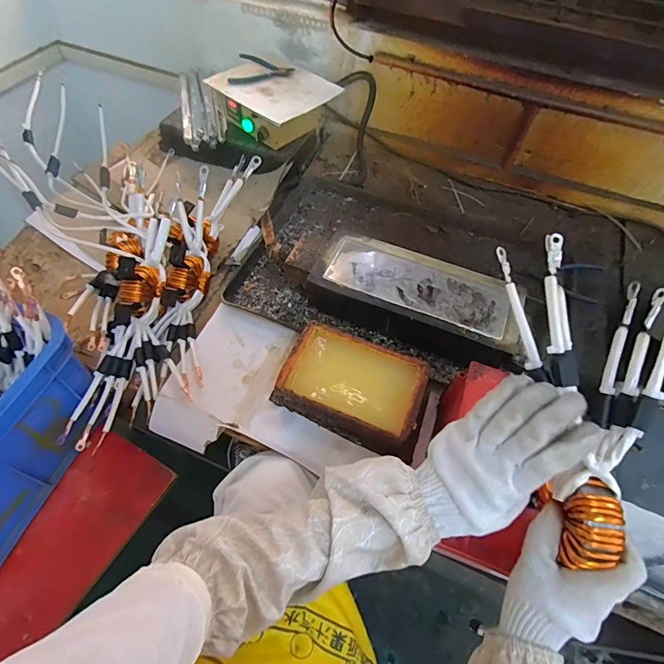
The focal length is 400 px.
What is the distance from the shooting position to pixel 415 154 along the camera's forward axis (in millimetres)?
1018

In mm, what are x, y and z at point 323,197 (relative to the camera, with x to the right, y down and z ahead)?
(-20, -297, 890)

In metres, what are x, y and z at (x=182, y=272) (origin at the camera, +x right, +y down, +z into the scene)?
(-0.252, -0.100, 0.677)

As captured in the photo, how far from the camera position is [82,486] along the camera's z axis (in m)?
0.612

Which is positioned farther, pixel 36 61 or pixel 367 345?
pixel 36 61

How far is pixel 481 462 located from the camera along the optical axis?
0.347 metres

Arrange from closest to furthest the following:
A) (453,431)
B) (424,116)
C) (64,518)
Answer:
(453,431) → (64,518) → (424,116)

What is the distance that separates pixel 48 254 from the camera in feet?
2.608

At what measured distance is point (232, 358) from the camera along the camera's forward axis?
0.666 m

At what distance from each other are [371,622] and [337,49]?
4.870ft

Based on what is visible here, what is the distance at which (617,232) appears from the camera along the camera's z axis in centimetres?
89.4

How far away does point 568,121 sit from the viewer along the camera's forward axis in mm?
836

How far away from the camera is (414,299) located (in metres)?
0.647

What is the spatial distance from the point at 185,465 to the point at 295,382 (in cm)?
85.4

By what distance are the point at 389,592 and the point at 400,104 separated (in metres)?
1.308

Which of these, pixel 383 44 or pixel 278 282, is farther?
pixel 383 44

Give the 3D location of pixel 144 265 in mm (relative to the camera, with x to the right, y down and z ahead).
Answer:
(-313, -111, 672)

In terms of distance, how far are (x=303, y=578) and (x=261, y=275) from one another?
0.540 metres

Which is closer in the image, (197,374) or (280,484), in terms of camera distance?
(280,484)

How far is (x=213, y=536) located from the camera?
0.328m

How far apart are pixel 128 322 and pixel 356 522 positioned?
50.2 centimetres

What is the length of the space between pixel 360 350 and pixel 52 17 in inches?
55.70

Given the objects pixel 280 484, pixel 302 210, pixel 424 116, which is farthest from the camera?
pixel 424 116
